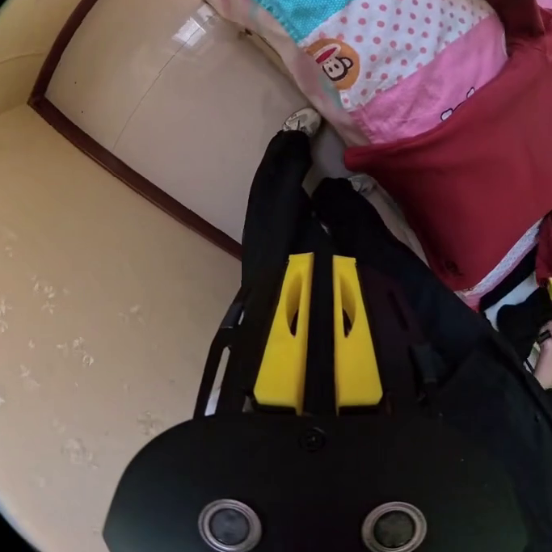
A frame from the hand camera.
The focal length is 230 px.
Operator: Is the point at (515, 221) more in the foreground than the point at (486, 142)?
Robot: no
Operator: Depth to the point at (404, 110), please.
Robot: 8.5 inches
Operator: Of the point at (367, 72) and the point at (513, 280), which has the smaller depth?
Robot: the point at (367, 72)
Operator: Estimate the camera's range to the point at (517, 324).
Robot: 18.4 inches
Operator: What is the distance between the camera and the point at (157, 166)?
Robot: 34.0 inches
